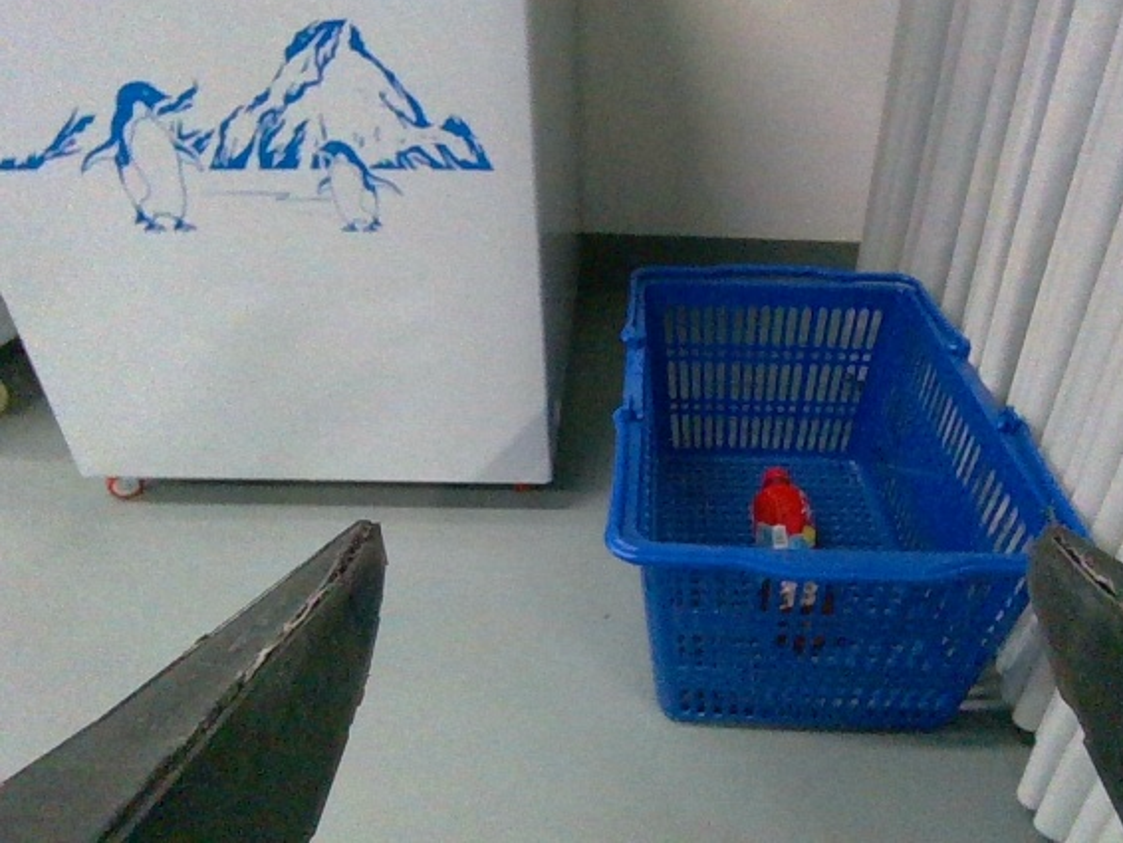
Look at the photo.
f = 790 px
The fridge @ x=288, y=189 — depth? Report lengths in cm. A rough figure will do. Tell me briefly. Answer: Looks like 71 centimeters.
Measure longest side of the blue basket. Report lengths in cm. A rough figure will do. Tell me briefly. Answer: 47 centimeters, roughly.
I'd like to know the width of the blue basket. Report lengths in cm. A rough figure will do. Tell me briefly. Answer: Somewhere near 34 centimeters.
